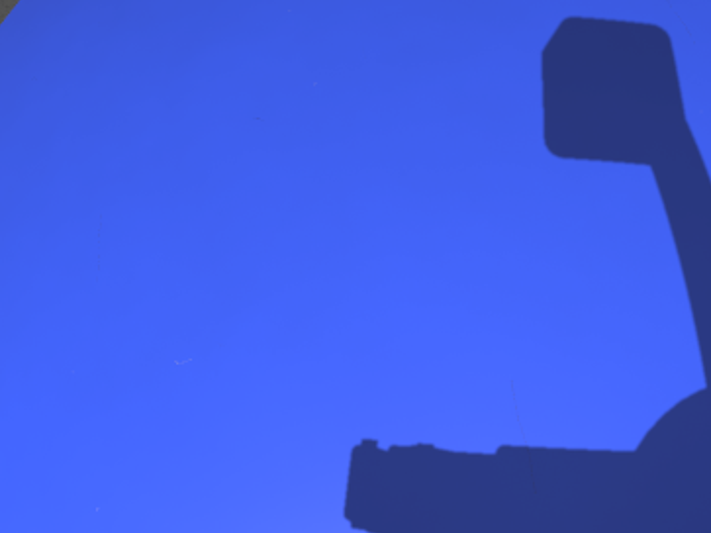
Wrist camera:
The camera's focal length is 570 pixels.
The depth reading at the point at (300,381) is 7 inches.
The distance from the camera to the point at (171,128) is 9 inches.
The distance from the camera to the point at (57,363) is 8 inches.
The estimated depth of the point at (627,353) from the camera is 6 inches.
